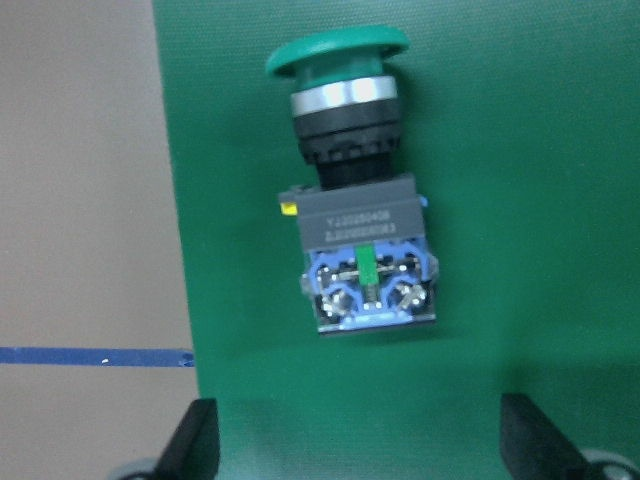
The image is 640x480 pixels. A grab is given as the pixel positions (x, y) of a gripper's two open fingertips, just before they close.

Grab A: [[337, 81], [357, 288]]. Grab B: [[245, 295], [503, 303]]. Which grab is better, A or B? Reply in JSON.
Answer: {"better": "B", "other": "too_narrow"}

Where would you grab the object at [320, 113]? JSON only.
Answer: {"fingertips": [[249, 203], [453, 172]]}

